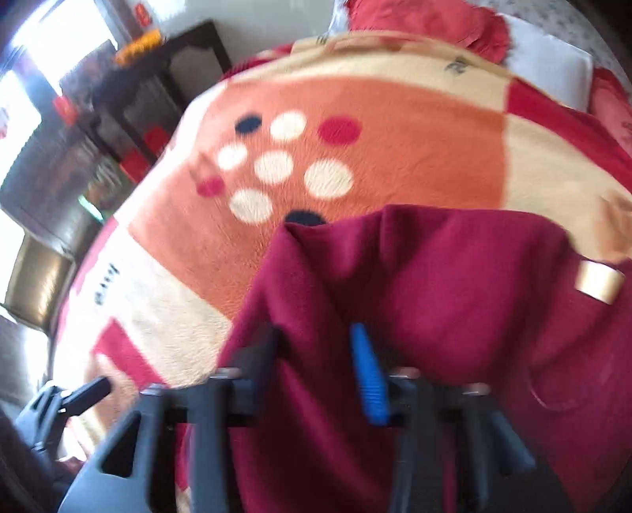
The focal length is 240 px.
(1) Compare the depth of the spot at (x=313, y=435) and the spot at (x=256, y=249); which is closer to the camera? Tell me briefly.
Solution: Should be the spot at (x=313, y=435).
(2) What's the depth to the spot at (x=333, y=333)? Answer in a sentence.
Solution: The camera is 113 millimeters from the spot at (x=333, y=333).
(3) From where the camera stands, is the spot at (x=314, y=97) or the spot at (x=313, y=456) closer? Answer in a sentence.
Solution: I'd say the spot at (x=313, y=456).
